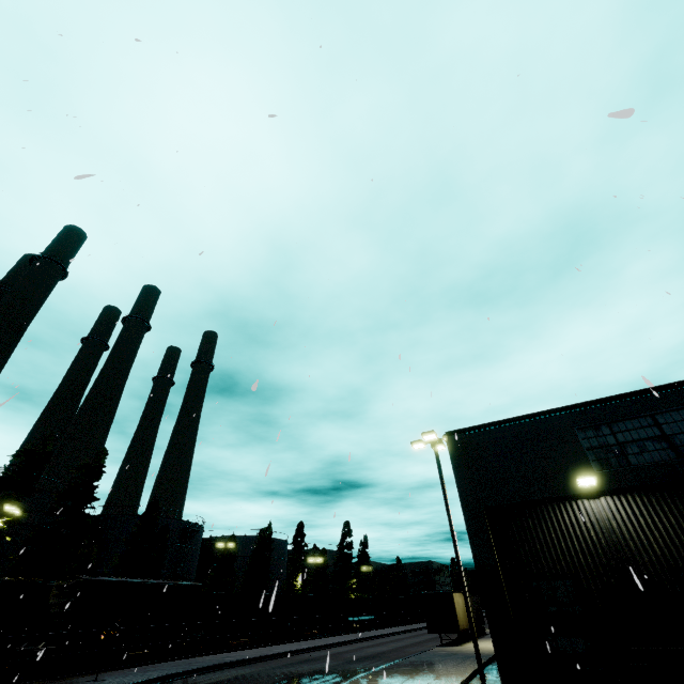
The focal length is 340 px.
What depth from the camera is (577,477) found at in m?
10.6

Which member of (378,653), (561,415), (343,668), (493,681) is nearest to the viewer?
(561,415)

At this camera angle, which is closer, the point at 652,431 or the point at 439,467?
the point at 652,431

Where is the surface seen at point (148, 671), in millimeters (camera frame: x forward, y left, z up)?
(21250, 12053, -20486)

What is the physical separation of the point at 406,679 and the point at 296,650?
18.8m

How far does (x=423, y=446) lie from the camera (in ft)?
62.2

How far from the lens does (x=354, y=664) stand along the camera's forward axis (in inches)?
891

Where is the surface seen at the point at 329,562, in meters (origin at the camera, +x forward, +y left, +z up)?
(76.62, 2.75, -49.45)

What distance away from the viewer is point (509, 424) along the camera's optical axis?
40.6 ft

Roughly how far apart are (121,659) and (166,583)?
6827 millimetres

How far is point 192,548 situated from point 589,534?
5486cm

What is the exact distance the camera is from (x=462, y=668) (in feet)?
57.9

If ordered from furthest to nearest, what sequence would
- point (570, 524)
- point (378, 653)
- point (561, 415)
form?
point (378, 653) → point (561, 415) → point (570, 524)

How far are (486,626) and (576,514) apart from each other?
207 ft

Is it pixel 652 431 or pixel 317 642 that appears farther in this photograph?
pixel 317 642

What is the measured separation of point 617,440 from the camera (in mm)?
10797

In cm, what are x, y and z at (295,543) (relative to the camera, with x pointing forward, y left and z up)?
(7431, 1010, -4377)

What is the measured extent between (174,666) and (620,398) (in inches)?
1204

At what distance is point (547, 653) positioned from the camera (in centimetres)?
905

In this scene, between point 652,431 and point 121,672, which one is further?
point 121,672

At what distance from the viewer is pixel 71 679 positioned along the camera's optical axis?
20.7 metres

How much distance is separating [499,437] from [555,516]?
2.79 meters

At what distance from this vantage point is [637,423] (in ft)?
35.4
